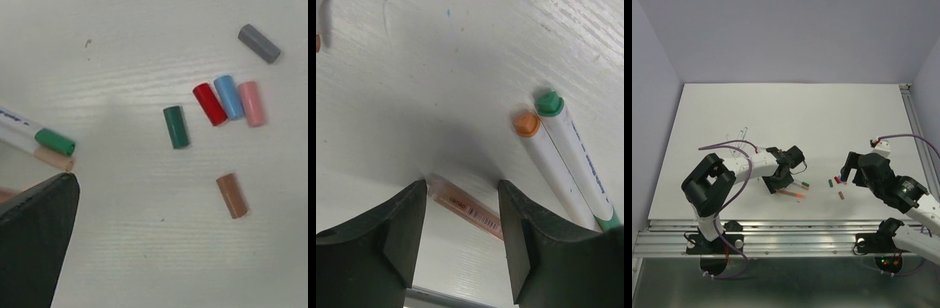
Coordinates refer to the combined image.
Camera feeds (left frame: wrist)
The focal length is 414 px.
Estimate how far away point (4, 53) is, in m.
0.341
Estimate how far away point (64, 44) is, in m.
0.328
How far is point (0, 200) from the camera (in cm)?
34.2
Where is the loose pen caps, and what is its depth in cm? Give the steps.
Position in the image: (230, 99)
Edge pixels: (222, 75), (235, 119)
Span in pixels = √((235 - 222)² + (119 - 75)²) = 46 px
True span ≈ 3.2 cm
Distance from the camera = focal length · true span / span in pixels = 414 · 3.2 / 46 = 28.8 cm
